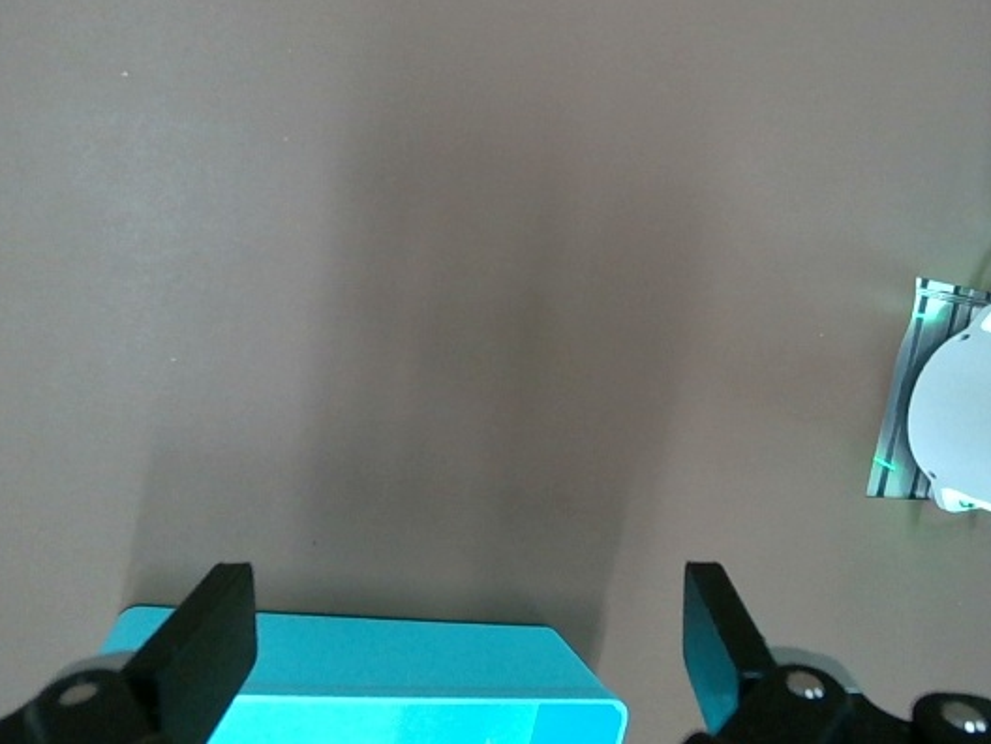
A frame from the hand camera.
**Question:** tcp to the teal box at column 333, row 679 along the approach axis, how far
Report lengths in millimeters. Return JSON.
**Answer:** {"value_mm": 244}

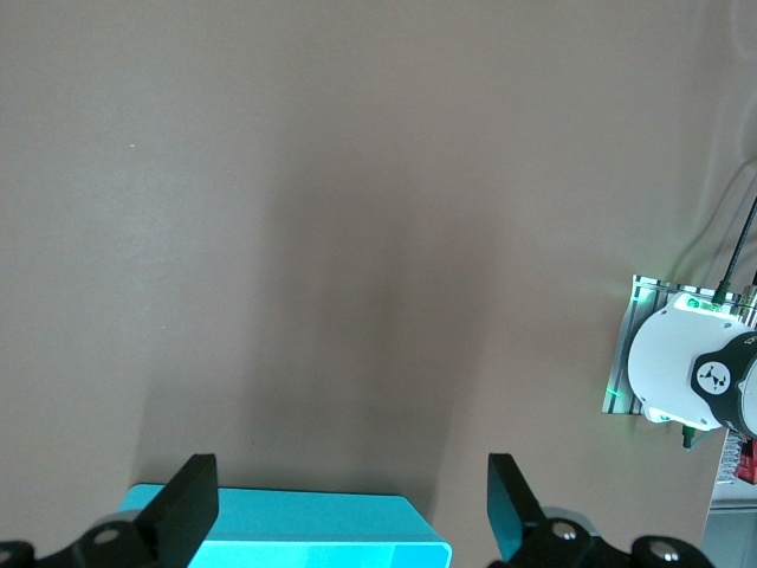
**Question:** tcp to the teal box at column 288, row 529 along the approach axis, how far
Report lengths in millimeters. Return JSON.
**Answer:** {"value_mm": 250}

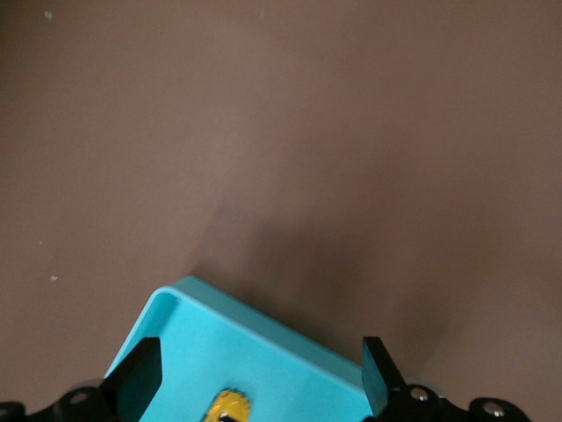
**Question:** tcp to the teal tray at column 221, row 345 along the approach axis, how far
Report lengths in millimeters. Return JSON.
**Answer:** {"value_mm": 244}

